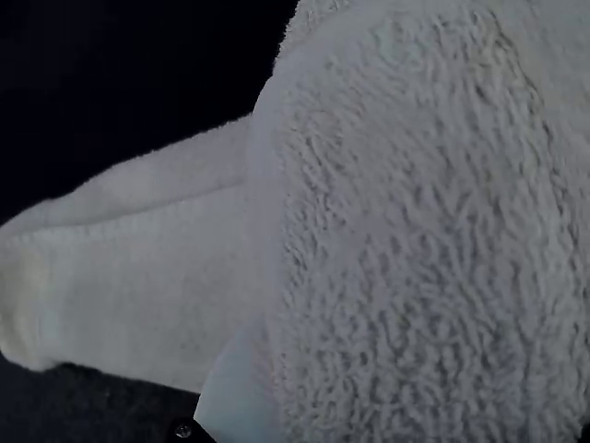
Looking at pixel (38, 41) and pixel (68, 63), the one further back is pixel (38, 41).
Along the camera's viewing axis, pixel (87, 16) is 33.9cm out.
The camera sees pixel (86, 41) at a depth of 32.6cm.
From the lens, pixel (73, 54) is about 33.4cm away.
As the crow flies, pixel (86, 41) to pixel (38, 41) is 12.8cm.
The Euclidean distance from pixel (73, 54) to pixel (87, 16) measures 3.7cm.
